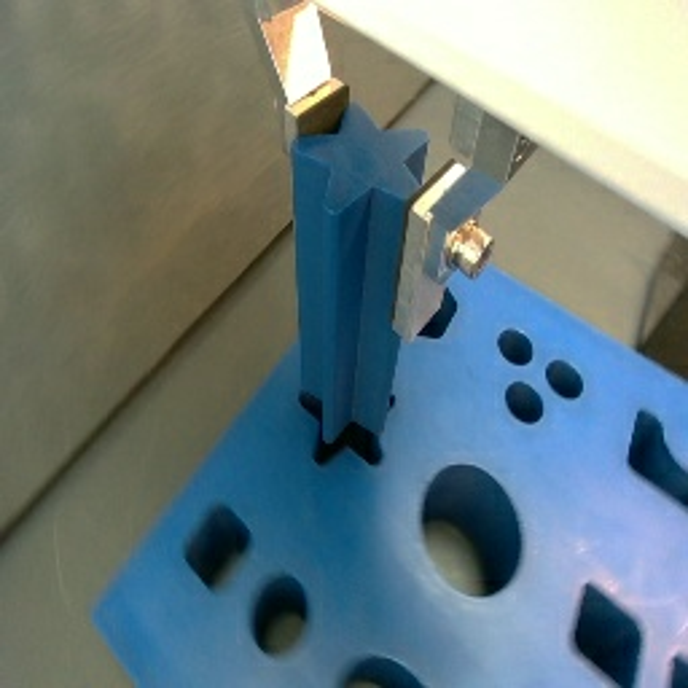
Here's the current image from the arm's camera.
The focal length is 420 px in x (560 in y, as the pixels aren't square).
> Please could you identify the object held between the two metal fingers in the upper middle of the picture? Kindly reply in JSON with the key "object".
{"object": "blue star-shaped peg"}
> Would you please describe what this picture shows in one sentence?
A metal gripper holds a tall blue star-shaped peg above a blue board with holes of various shapes, including round ones.
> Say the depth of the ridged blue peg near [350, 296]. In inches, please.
5.2 inches.
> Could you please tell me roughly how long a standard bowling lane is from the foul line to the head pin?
About 18 metres (60 feet)
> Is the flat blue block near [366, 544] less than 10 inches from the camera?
Yes.
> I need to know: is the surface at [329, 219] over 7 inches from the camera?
No.
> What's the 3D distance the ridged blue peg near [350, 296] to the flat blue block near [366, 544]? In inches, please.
3.3 inches.
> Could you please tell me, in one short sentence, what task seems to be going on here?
A gripper seems to be fitting a star-shaped peg into, or lifting it out of, a matching hole in a board.
